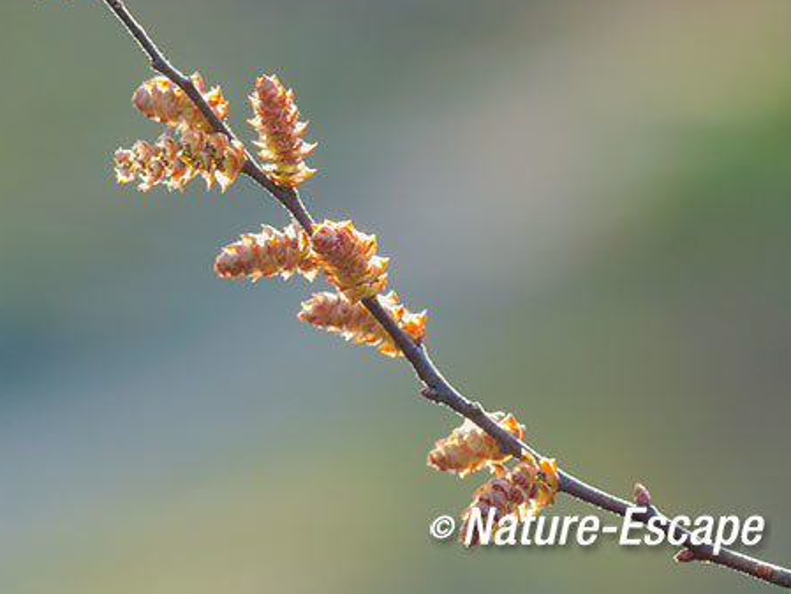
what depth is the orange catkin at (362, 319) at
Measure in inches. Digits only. 5.9
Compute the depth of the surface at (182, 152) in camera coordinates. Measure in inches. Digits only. 5.9
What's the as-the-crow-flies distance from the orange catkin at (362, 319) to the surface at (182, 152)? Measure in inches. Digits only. 0.9
